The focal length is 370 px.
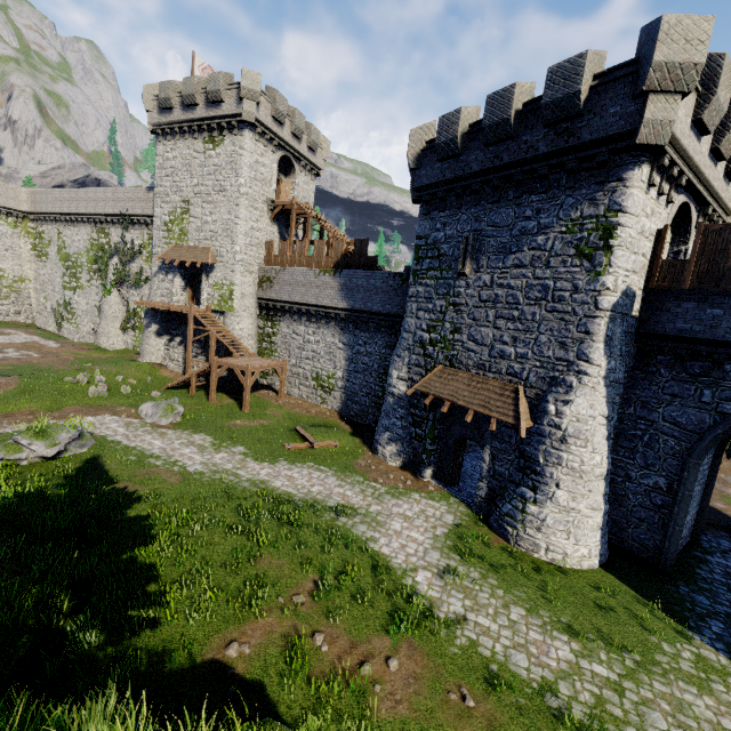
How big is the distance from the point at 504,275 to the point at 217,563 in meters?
14.6

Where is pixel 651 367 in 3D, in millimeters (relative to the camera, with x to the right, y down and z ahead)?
(10788, 65, 13781)

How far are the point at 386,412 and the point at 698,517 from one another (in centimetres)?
1436

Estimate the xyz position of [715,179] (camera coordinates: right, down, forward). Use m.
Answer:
(13.79, -7.31, 14.40)

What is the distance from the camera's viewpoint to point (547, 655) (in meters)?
9.24

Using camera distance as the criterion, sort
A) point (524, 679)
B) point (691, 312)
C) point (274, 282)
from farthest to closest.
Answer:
point (274, 282) → point (691, 312) → point (524, 679)

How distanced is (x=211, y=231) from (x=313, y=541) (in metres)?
25.8

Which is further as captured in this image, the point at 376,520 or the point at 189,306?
the point at 189,306

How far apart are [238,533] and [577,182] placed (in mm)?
16935

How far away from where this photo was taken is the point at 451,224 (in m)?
17.3

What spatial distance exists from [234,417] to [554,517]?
18480 mm

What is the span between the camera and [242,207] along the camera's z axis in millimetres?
27938

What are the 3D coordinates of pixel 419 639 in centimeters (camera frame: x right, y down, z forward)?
(137, 692, 925)

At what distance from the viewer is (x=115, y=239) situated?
125 ft

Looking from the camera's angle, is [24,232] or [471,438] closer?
[471,438]

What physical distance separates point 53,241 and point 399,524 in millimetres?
51250

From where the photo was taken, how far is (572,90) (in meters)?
12.0

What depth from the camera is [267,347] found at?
31.0 metres

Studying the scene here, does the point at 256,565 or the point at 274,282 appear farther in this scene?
the point at 274,282

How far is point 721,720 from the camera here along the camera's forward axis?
8.14 m

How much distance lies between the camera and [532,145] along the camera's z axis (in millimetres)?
13633

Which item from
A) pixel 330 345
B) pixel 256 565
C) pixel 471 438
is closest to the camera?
pixel 256 565

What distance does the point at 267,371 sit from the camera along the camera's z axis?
102 ft
